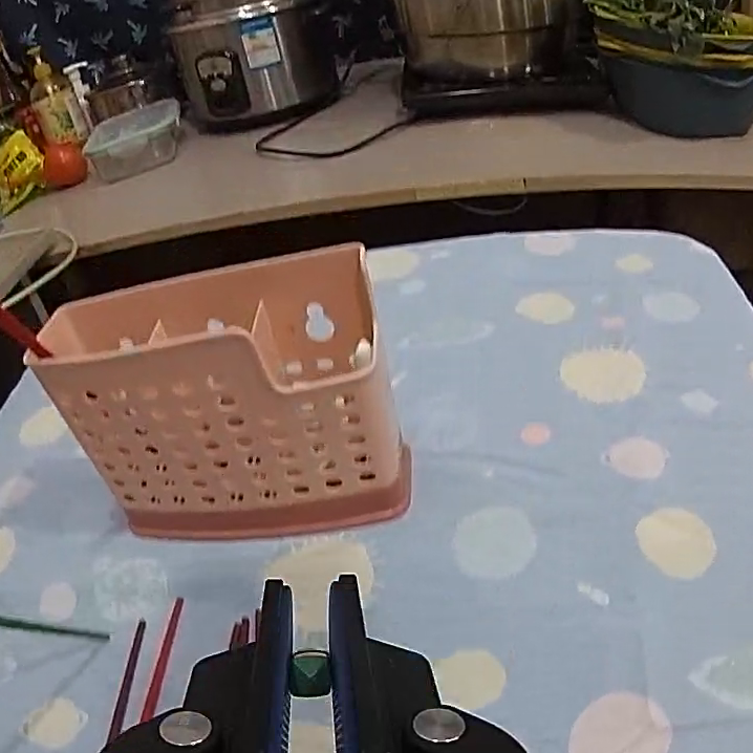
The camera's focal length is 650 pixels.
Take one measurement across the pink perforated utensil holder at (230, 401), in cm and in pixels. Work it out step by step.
Real span ~ 15.9 cm
Opposite edges: (190, 276), (244, 536)
Apparent span = sqrt((244 - 190)**2 + (536 - 276)**2) = 266 px
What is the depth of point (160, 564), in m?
0.398
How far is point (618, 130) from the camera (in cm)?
66.8
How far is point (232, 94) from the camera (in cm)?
86.0
